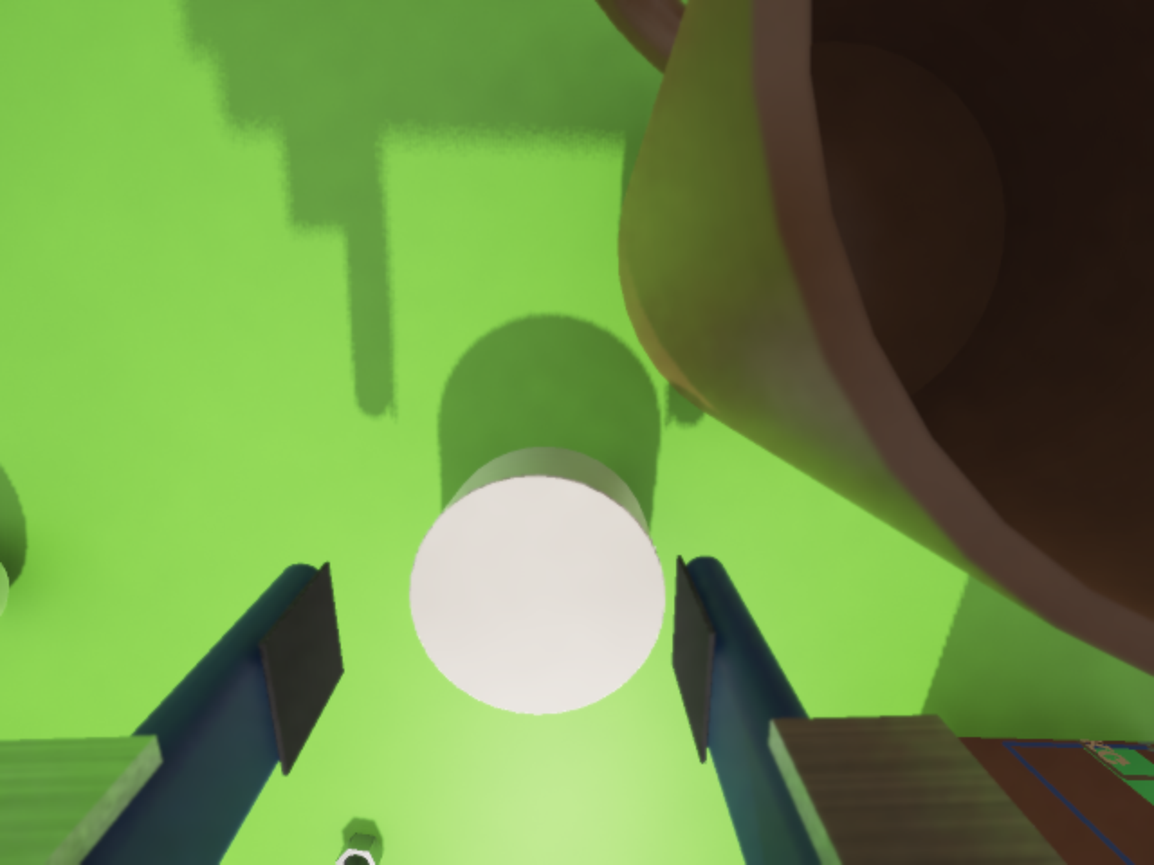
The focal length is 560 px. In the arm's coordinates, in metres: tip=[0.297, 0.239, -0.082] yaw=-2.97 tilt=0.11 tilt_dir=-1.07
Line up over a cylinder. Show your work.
Cylinder: at (540, 582)
Going straight down, the gripper lands at: (513, 589)
Offset right in the image ≈ 0.005 m
Offset up in the image ≈ 0.001 m
Image right, in the arm's axes = (cos(yaw), sin(yaw)) = (cos(-2.97), sin(-2.97)) = (-0.985, -0.171)
Image up, in the arm's axes = (-sin(yaw), cos(yaw)) = (0.171, -0.985)
Move = offset right × image right + offset up × image up = 0.005 × (-0.985, -0.171) + 0.001 × (0.171, -0.985) = (-0.005, -0.002) m
Goal = tip + move = (0.297, 0.239) + (-0.005, -0.002) = (0.292, 0.237) m
Distance to move = √((-0.005)² + (-0.002)²) = 0.005 m
Already lined up (within 0.02 m)? 0.005 < 0.02, so yes
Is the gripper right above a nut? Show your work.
Nut: at (361, 847)
Going straight down, the gripper lands at: (513, 589)
Offset right in the image ≈ -0.046 m
Offset up in the image ≈ -0.083 m
Image right, in the arm's axes = (cos(yaw), sin(yaw)) = (cos(-2.97), sin(-2.97)) = (-0.985, -0.171)
Image up, in the arm's axes = (-sin(yaw), cos(yaw)) = (0.171, -0.985)
Move = offset right × image right + offset up × image up = -0.046 × (-0.985, -0.171) + (-0.083) × (0.171, -0.985) = (0.031, 0.090) m
Goal = tip + move = (0.297, 0.239) + (0.031, 0.090) = (0.328, 0.329) m
Distance to move = √(0.031² + 0.090²) = 0.095 m
Lined up (within 0.02 m)? 0.095 ≥ 0.02, so no
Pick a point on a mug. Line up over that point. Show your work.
Mug: at (949, 264)
Going straight down, the gripper lands at: (513, 589)
Offset right in the image ≈ 0.094 m
Offset up in the image ≈ 0.064 m
Image right, in the arm's axes = (cos(yaw), sin(yaw)) = (cos(-2.97), sin(-2.97)) = (-0.985, -0.171)
Image up, in the arm's axes = (-sin(yaw), cos(yaw)) = (0.171, -0.985)
Move = offset right × image right + offset up × image up = 0.094 × (-0.985, -0.171) + 0.064 × (0.171, -0.985) = (-0.082, -0.079) m
Goal = tip + move = (0.297, 0.239) + (-0.082, -0.079) = (0.215, 0.160) m
Distance to move = √((-0.082)² + (-0.079)²) = 0.114 m
Already lined up (within 0.02 m)? 0.114 ≥ 0.02, so no
